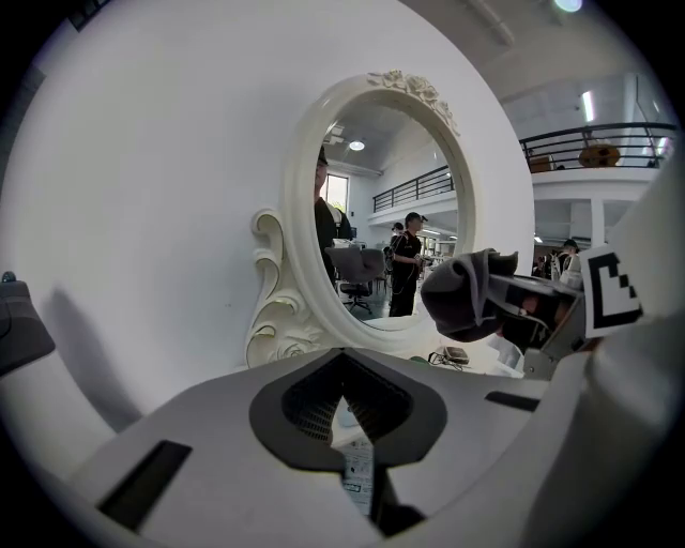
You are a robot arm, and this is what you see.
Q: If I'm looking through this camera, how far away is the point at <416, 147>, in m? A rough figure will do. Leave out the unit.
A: 3.75
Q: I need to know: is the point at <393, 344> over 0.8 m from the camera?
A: no
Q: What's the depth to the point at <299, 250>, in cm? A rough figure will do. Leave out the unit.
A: 23
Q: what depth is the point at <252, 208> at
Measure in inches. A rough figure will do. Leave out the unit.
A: 9
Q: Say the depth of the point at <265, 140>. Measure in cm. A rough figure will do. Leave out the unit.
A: 21
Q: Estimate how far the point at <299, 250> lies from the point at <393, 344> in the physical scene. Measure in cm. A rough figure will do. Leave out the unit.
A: 27
